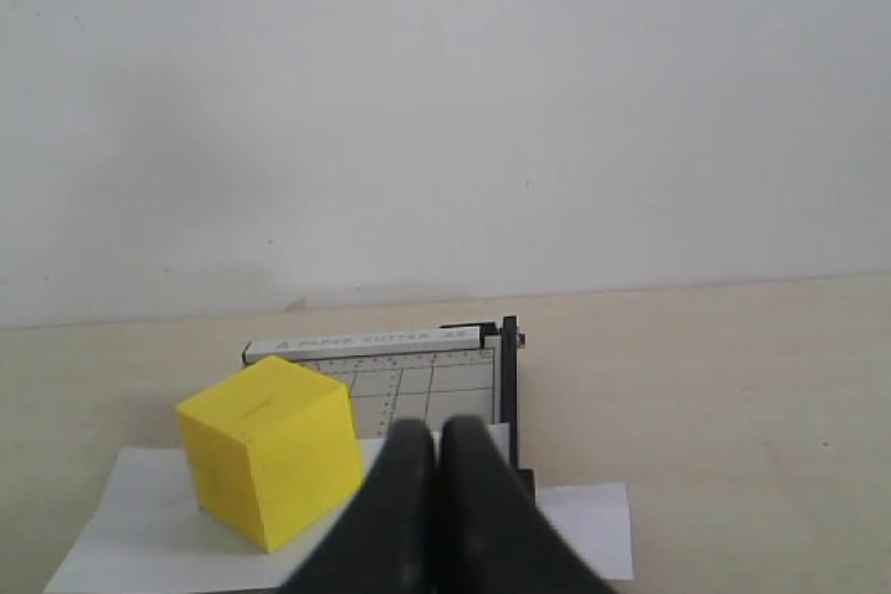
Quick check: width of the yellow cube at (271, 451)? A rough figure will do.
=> 9 cm
